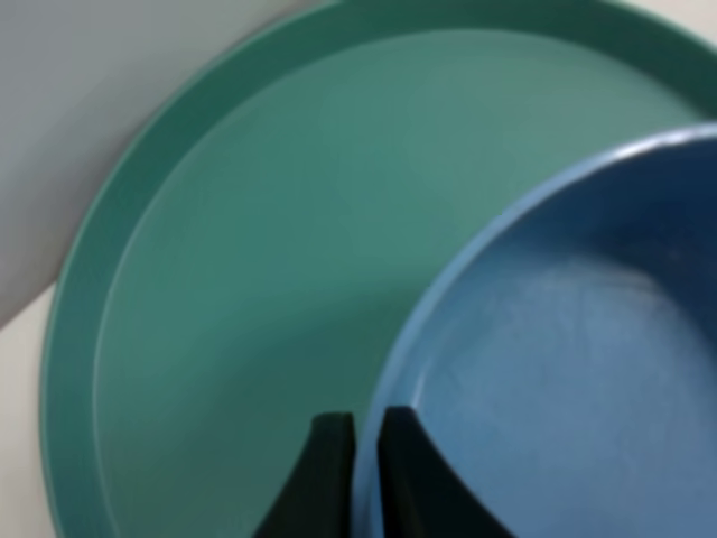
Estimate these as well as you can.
**Question:** Where in the image can you see a plate? Answer in JSON.
**Answer:** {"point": [259, 248]}

**Question:** The point at (268, 110) is how far from the camera? Answer in mm. Answer in JSON.
**Answer:** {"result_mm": 228}

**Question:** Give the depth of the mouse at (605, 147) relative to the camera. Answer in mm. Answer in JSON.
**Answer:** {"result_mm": null}

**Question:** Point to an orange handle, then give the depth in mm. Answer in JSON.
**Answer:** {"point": null, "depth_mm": null}

